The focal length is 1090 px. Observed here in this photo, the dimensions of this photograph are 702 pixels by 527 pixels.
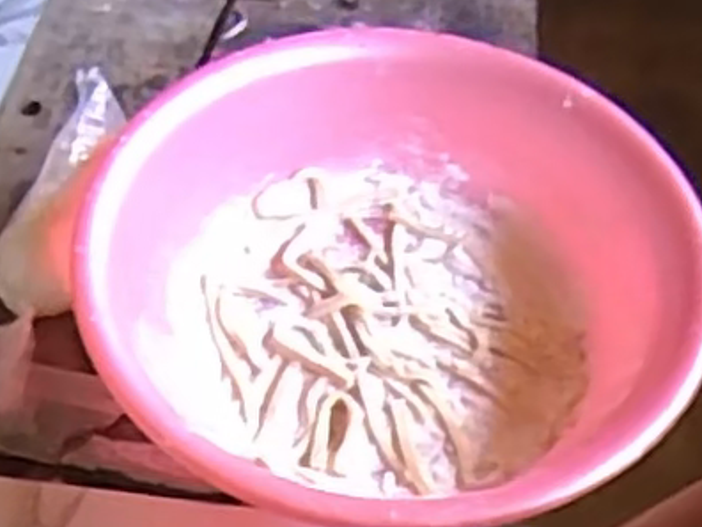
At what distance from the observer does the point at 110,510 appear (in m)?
0.699

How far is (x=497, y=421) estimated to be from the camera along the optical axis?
0.768 m

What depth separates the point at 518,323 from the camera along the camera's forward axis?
82.0cm

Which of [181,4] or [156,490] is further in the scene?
[181,4]

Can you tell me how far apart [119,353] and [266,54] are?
11.84 inches

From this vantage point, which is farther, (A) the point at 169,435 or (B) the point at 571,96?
(B) the point at 571,96

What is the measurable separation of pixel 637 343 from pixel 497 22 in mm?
451

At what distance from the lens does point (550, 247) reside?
857mm

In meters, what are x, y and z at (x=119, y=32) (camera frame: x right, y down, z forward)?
(-0.223, -0.222, 1.036)

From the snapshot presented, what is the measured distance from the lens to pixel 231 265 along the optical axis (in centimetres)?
84.8

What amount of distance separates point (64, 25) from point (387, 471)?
1.850 feet

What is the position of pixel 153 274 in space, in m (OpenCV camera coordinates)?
(-0.146, 0.008, 0.799)

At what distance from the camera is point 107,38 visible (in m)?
1.031

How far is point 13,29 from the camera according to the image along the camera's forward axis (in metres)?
2.337

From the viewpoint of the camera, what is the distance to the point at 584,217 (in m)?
0.850

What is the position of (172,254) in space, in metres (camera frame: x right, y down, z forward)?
(-0.135, -0.007, 0.817)

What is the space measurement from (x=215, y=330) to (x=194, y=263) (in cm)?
5.7

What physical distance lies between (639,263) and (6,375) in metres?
0.459

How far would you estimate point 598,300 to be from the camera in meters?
0.810

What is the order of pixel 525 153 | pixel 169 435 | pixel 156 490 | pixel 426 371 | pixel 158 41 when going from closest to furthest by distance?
pixel 169 435 < pixel 156 490 < pixel 426 371 < pixel 525 153 < pixel 158 41

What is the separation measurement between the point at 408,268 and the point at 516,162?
0.127 metres

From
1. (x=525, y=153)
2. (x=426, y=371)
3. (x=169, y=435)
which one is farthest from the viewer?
(x=525, y=153)
